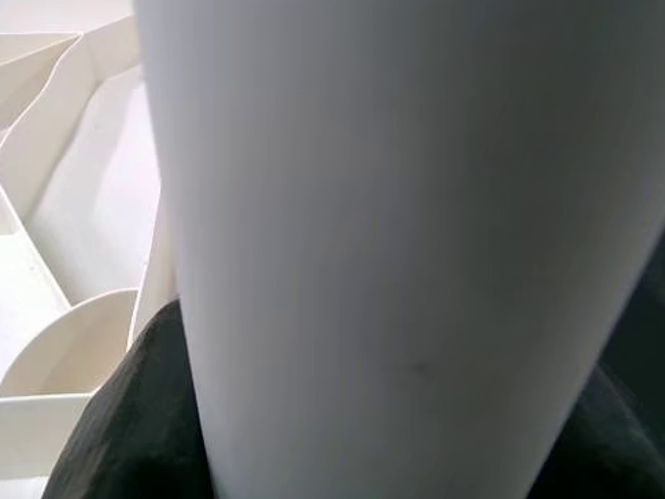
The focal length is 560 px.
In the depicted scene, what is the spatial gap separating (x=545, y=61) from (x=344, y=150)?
16mm

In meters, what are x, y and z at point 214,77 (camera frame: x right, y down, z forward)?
(-0.010, -0.014, 0.046)

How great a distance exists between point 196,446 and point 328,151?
0.114 ft

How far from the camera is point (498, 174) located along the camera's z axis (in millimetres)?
44

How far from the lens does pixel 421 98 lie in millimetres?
41

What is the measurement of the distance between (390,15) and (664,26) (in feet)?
0.064

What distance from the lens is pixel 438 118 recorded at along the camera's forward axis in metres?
0.041

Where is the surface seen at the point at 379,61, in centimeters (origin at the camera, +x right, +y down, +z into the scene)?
(0.3, -1.4, 4.0)

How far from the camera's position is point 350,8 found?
39 millimetres

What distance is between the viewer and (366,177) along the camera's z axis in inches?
1.74

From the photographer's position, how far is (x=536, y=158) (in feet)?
0.143

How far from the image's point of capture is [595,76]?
0.041 meters

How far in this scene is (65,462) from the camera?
5.6 centimetres

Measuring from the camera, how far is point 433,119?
4.1cm

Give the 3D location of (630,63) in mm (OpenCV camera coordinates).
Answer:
(22, -14, 42)
